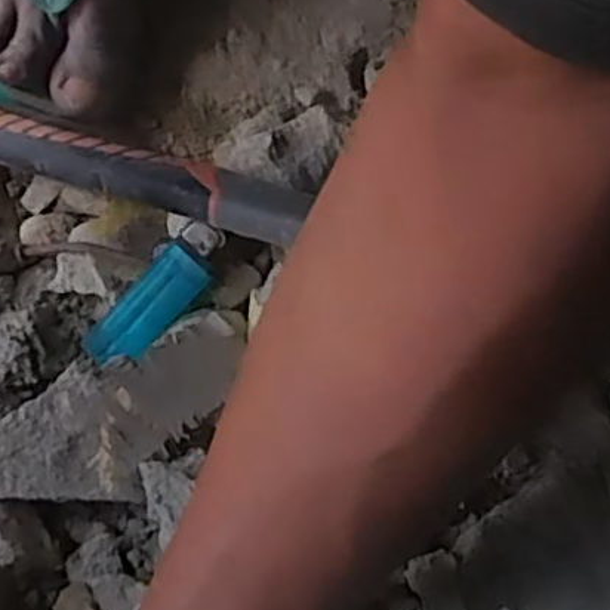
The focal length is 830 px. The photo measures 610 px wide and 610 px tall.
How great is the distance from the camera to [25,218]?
436mm

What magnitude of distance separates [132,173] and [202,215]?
0.034 meters

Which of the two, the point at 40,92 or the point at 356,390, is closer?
the point at 356,390

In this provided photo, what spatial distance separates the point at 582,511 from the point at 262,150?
8.38 inches

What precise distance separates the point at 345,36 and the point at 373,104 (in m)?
0.259

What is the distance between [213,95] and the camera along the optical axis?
0.449 m

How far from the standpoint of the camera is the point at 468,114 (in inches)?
6.88

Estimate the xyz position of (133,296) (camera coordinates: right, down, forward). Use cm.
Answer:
(-7.6, -0.3, 39.3)

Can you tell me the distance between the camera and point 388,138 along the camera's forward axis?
19.5 centimetres

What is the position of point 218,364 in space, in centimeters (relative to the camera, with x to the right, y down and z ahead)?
(-3.7, 2.7, 37.4)

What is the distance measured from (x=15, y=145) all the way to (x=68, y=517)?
0.168 meters

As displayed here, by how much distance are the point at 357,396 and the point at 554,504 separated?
15.6 cm

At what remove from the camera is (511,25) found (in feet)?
0.485

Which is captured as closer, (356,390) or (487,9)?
(487,9)

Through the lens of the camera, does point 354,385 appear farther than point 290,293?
No

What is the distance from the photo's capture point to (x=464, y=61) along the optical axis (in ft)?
0.564

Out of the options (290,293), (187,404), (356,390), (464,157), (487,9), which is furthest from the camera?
(187,404)

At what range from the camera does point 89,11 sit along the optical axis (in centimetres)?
42.5

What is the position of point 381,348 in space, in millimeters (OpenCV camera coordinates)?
(18, 10, 193)

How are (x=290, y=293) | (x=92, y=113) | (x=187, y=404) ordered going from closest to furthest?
1. (x=290, y=293)
2. (x=187, y=404)
3. (x=92, y=113)

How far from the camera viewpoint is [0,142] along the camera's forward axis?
397 mm

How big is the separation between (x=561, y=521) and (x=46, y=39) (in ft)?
1.083

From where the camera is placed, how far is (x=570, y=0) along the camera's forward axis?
13.6cm
